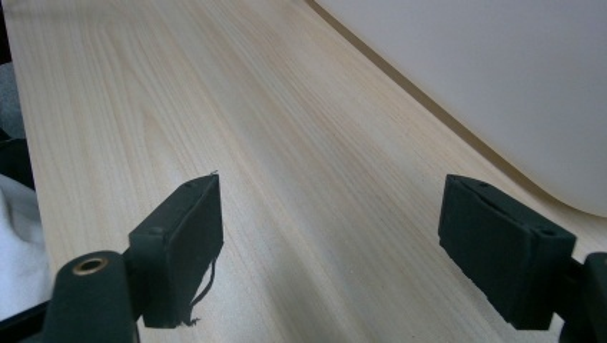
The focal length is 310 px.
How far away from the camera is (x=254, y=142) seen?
0.539ft

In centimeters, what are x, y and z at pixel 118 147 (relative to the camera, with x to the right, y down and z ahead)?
(-10.3, -1.3, 17.2)

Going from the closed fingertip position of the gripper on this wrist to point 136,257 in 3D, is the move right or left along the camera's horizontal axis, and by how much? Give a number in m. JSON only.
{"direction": "left", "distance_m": 0.039}

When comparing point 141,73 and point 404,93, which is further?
point 141,73

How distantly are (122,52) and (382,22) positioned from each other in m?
0.175

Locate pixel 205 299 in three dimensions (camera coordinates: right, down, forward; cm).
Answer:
(-4.0, 5.3, 12.8)

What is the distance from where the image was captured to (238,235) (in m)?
0.141

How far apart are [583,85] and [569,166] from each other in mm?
33

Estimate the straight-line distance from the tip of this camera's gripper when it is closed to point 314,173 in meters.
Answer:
0.040

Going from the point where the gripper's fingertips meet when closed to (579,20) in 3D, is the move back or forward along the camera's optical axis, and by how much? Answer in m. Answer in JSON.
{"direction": "back", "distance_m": 0.030}

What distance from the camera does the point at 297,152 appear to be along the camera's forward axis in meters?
0.159

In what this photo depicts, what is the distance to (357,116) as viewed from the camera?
165 mm

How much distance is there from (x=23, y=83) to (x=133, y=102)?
89mm

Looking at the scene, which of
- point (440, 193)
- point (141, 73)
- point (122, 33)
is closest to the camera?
point (440, 193)

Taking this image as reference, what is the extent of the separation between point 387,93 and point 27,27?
0.276m

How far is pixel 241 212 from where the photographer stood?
14.6 cm

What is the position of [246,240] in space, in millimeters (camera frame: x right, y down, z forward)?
(-25, 31, 139)

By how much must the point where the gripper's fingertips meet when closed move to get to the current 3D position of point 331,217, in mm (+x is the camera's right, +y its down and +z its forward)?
(4, 14, 28)

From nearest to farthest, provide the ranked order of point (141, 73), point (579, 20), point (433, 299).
point (579, 20), point (433, 299), point (141, 73)

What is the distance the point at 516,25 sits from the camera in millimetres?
97

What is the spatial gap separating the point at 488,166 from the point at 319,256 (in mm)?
89

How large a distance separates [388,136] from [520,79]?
0.061m

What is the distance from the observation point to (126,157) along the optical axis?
169 mm

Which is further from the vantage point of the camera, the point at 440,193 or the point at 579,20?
the point at 440,193

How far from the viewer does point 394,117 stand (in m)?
0.162

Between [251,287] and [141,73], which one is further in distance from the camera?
[141,73]

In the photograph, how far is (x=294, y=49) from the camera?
0.196 m
